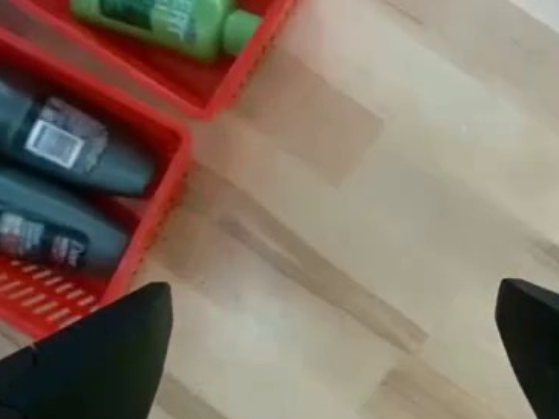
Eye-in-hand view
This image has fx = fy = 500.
- In a y-up frame laid over the photo, is the y component of the offset vector from the grey rounded bottle at (23, 124) toward the green bottle at (156, 5) negative or positive?
1: positive 2: negative
- 1: positive
- Someone sharing the camera's viewpoint is told to glance toward the grey rounded bottle at (23, 124). With 12 o'clock straight ahead, should they glance nearer 9 o'clock or 3 o'clock?
1: 3 o'clock 2: 9 o'clock
- 2: 9 o'clock
- Say someone nudges the red basket at (37, 297) straight toward the middle of the picture. Would it slide left or right?
1: left 2: right
- 2: right
- If your gaze crosses the photo side to side and lands on the green bottle at (156, 5) later than the grey rounded bottle at (23, 124), which edge is it heading toward, right or left?
1: left 2: right
- 2: right
- Would turning the camera left swing it away from or toward the green bottle at (156, 5)?
1: toward 2: away from
- 1: toward
